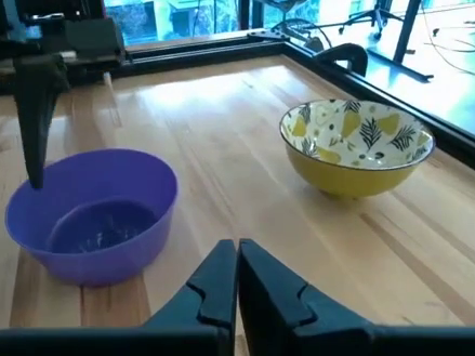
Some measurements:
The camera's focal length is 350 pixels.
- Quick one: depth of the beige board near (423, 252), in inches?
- It's 10.1 in away.
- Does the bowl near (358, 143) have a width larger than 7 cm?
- Yes
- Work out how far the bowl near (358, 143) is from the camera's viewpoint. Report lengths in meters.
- It's roughly 0.336 m from the lens.
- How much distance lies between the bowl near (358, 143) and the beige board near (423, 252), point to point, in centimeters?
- Looks like 12.3 cm.
